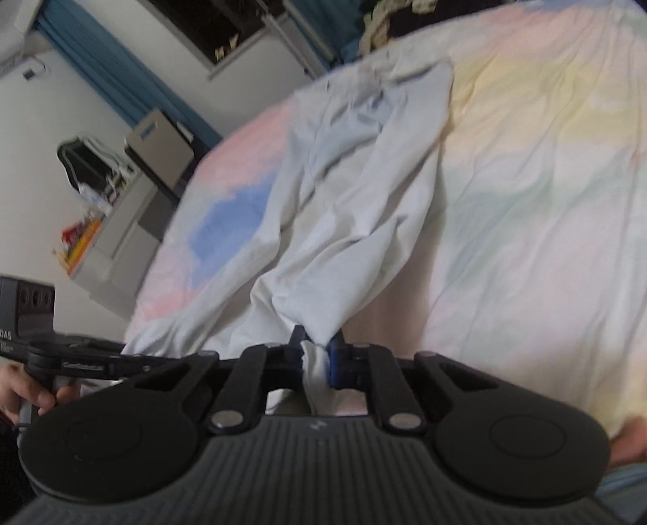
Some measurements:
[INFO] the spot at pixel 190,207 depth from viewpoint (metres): 0.69
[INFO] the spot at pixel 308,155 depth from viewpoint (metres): 0.44
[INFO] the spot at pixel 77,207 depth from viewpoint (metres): 1.28
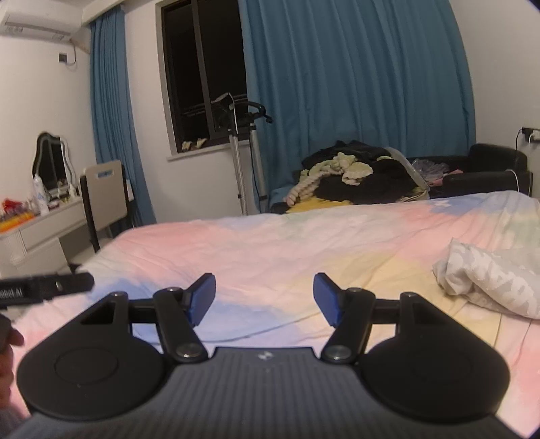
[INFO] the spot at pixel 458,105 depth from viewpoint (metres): 1.30
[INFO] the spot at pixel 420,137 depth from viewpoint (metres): 1.45
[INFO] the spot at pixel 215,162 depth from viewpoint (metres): 1.79
